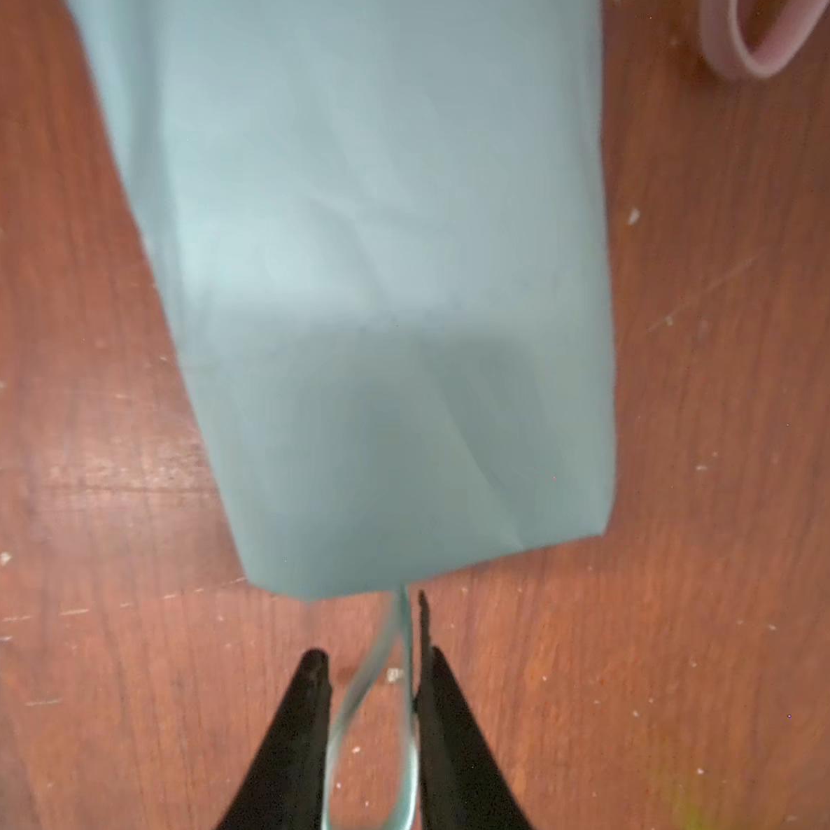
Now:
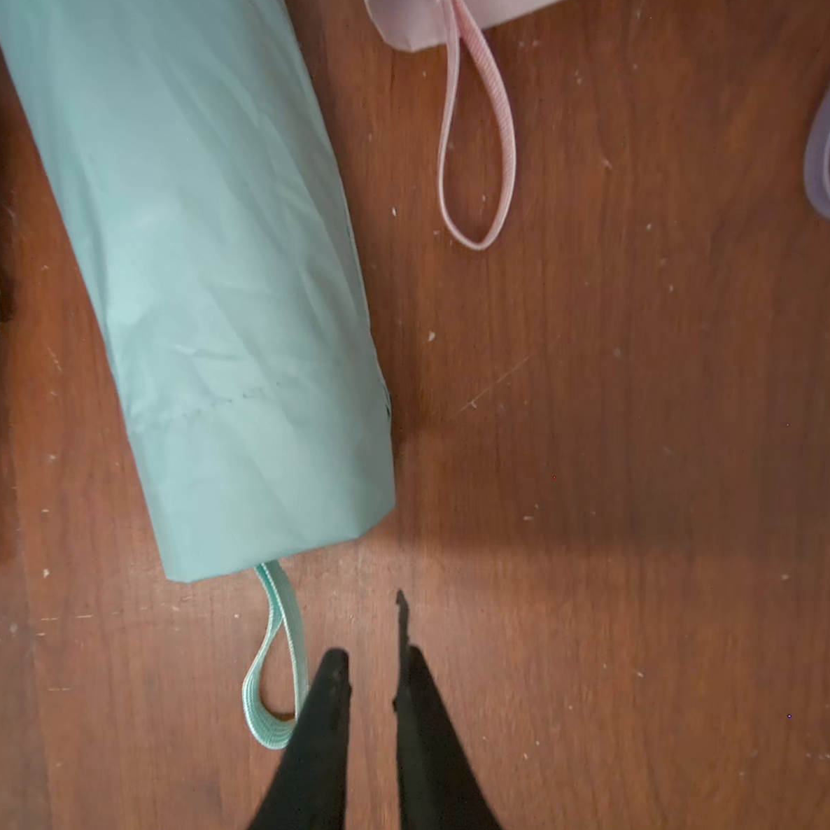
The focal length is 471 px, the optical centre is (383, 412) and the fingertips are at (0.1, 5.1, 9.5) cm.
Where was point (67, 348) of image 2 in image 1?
[9, 193]
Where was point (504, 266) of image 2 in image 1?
[758, 113]
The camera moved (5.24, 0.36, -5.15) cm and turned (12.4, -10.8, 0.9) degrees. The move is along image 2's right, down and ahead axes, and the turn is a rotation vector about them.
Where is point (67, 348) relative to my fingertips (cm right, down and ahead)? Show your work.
In image 1: (9, 193)
Lens distortion: small
With the camera's turn undone = (9, 193) rotated by (-12.4, 10.8, -0.9) degrees = (152, 328)
Parallax in x = 152 − 67 = 85 px
Pixels from centre = 152 − 383 = -231 px
Depth = (focal length × move right − pixels from centre × move ahead) ÷ parallax = (471 × 5.24 − (-231) × (-5.15)) ÷ 85 = (2468.04 − 1189.65) ÷ 85 = 1278.39 ÷ 85 = 15.0 cm
Right of the camera ≈ -10.0 cm
Down from the camera ≈ -1.9 cm
Offset = (right, down, depth) − fingertips = (-10.0, -1.9, 15.0) − (0.1, 5.1, 9.5) = (-10.1, -7.0, 5.5) cm
If I closed now, would that point be between the fingertips? no
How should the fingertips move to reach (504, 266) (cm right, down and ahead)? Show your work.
In image 1: (758, 113)
Lens distortion: small
With the camera's turn undone = (758, 113) rotated by (-12.4, 10.8, -0.9) degrees = (866, 195)
Parallax in x = 866 − 504 = 362 px
Pixels from centre = 866 − 383 = 483 px
Depth = (focal length × move right − pixels from centre × move ahead) ÷ parallax = (471 × 5.24 − 483 × (-5.15)) ÷ 362 = (2468.04 − (-2487.45)) ÷ 362 = 4955.49 ÷ 362 = 13.7 cm
Right of the camera ≈ 3.5 cm
Down from the camera ≈ -4.0 cm
Offset = (right, down, depth) − fingertips = (3.5, -4.0, 13.7) − (0.1, 5.1, 9.5) = (3.4, -9.1, 4.2) cm
If I closed now, would that point be between the fingertips? no
